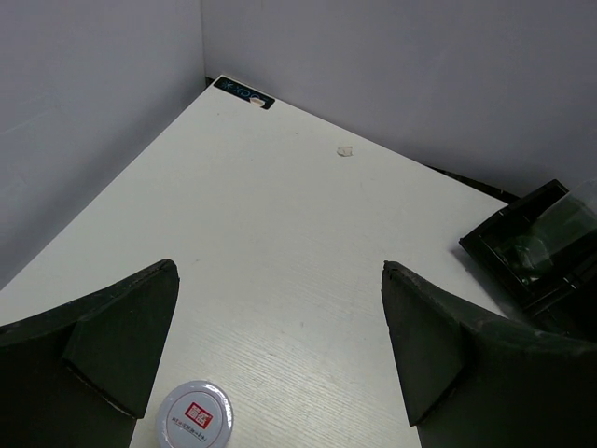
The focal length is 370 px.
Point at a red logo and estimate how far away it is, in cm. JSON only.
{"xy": [196, 413], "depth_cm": 29.2}
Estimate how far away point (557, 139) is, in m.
0.545
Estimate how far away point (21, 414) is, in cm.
6.6
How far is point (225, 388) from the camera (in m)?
0.392
